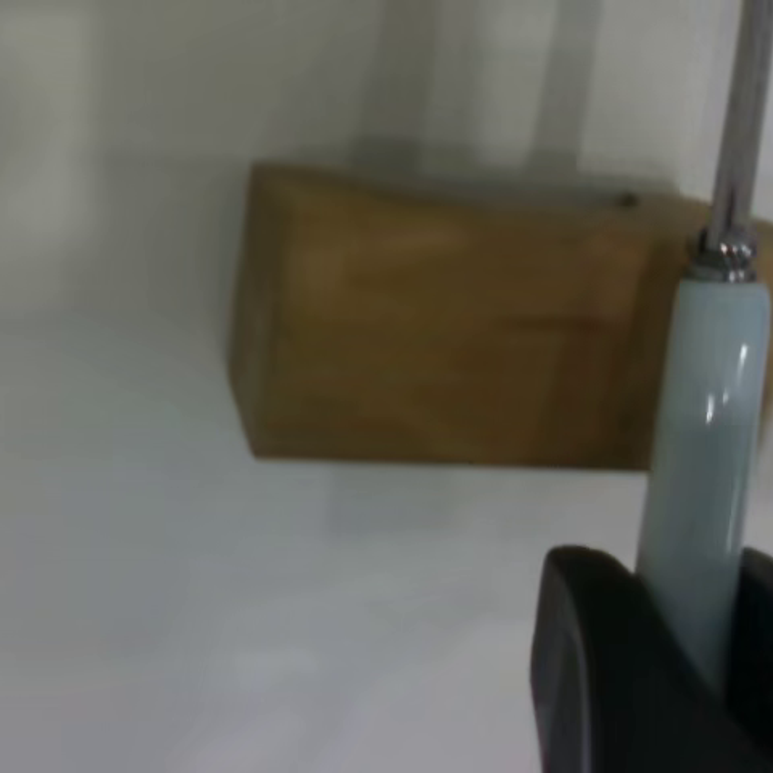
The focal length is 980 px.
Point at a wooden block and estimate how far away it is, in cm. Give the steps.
Location: (413, 329)
Edges: (454, 463), (474, 203)
Span in pixels = √((474 - 454)² + (463 - 203)²) = 261 px
Actual span ≈ 3.1 cm
Depth = focal length · actual span / span in pixels = 980 · 3.1 / 261 = 11.6 cm
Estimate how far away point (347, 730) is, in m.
0.172
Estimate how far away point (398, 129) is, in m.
0.136
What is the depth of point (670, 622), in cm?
10.7
